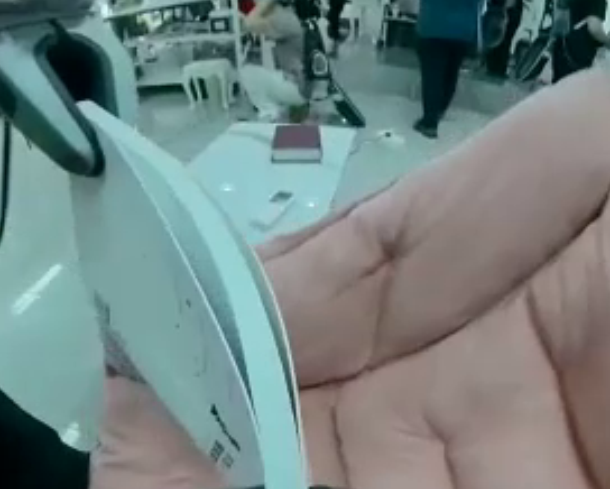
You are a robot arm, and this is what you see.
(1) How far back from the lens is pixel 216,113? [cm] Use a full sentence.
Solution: The camera sees pixel 216,113 at a depth of 295.9 centimetres.
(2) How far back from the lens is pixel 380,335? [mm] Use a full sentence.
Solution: The depth of pixel 380,335 is 407 millimetres.
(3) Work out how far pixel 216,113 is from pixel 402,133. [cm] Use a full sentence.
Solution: The distance separating pixel 216,113 and pixel 402,133 is roughly 158.1 centimetres.
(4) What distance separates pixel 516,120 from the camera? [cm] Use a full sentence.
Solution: The depth of pixel 516,120 is 33.2 centimetres.
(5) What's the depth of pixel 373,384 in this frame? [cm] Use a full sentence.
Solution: Along the camera's viewing axis, pixel 373,384 is 41.0 centimetres out.
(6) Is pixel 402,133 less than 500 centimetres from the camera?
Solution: Yes.
